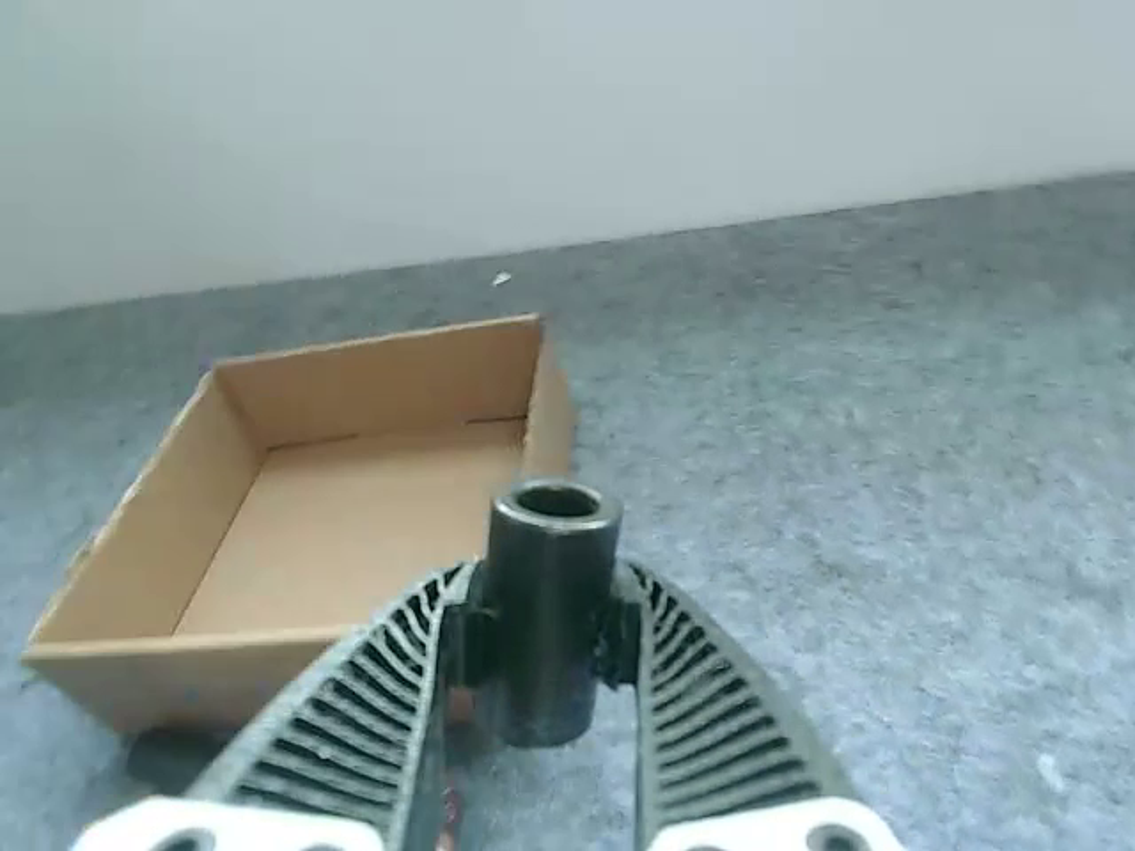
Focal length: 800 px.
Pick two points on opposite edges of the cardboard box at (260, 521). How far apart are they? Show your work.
True size: about 20.4 cm
Endpoints: (45, 675), (539, 323)
Size in the image = sqrt((539 - 45)^2 + (675 - 323)^2) = 607 px
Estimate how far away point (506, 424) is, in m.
0.355
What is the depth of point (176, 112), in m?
0.455
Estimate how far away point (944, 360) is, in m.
0.324
